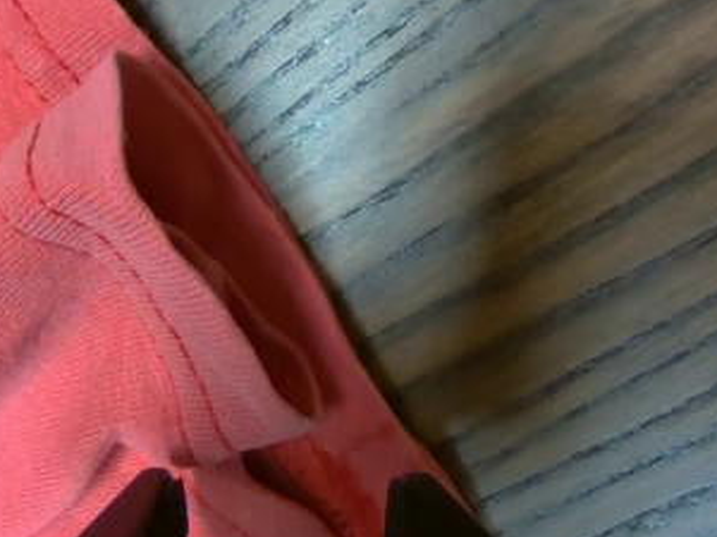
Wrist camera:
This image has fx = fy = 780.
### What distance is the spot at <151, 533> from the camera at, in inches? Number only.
3.2

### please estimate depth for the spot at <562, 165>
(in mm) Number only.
105

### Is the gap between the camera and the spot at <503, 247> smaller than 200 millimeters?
Yes

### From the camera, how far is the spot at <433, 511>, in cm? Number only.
8.2

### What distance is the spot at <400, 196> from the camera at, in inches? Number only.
4.3

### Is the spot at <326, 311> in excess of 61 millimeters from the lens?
Yes

